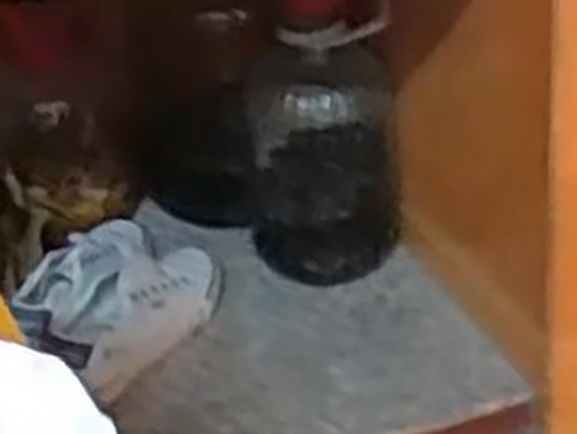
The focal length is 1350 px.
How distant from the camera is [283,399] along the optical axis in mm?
1302

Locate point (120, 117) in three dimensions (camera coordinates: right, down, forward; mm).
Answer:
(-192, -114, 1547)

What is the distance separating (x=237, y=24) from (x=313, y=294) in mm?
296

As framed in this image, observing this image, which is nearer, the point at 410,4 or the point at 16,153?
the point at 410,4

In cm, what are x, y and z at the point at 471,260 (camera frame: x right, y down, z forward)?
(19.2, 4.5, 143.7)

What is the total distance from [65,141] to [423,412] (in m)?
0.575

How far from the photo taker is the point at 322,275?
1.458 m

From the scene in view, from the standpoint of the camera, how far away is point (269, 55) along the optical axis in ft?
4.610

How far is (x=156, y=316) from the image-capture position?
1.342 m

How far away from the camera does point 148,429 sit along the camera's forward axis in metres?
1.237

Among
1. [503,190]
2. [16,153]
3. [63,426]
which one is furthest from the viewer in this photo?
[16,153]

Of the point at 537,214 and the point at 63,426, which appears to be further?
the point at 537,214

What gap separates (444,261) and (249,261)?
0.685 ft

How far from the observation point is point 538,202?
1406 mm

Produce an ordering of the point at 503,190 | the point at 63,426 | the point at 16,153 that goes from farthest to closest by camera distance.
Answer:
the point at 16,153 → the point at 503,190 → the point at 63,426

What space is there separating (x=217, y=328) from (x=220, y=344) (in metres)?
0.023

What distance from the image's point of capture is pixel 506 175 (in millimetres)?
1399

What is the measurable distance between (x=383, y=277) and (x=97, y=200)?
0.340 metres

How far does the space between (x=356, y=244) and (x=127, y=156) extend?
1.010 ft

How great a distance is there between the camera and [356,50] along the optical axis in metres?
1.343

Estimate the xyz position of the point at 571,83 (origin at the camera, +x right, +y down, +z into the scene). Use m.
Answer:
(0.312, -0.147, 1.507)

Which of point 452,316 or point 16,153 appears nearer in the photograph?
point 452,316

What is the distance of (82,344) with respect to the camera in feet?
4.165
